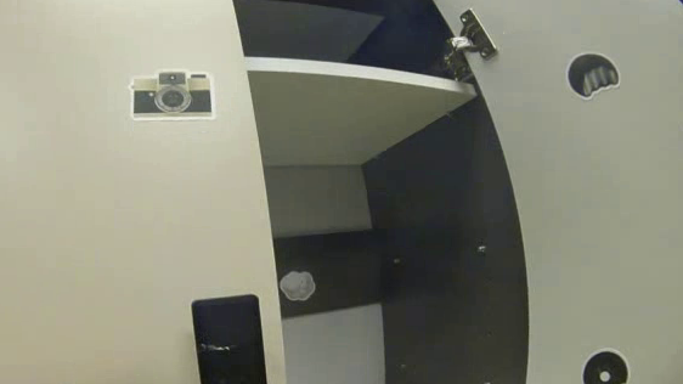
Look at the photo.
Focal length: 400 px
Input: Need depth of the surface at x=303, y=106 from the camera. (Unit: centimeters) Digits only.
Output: 34.6
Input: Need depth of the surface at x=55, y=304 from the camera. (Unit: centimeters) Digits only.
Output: 14.9
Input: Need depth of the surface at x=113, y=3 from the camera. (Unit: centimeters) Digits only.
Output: 21.7
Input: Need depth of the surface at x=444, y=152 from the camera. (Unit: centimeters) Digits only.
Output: 43.1
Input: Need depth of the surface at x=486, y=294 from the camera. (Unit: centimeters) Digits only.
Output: 38.5
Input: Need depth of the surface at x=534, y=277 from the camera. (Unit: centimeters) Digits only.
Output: 32.7
